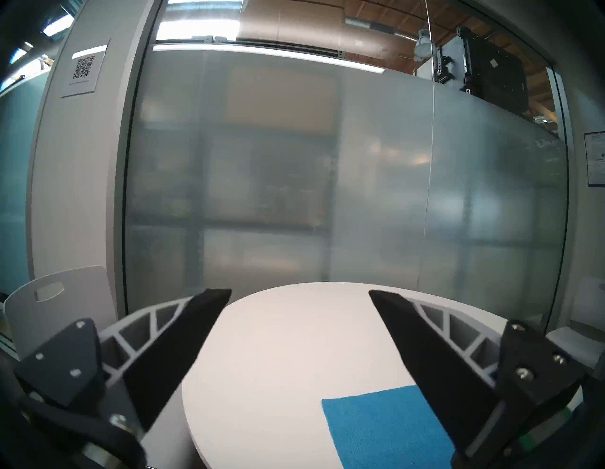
Find the distance between point column 189, row 442 and point column 315, row 36. Measure in cm. 209.3 cm.
Let me know the depth of point column 458, row 40. Measure in cm. 113.4 cm.
Which of these two is further from the camera: point column 315, row 36, point column 210, row 125? Point column 315, row 36.
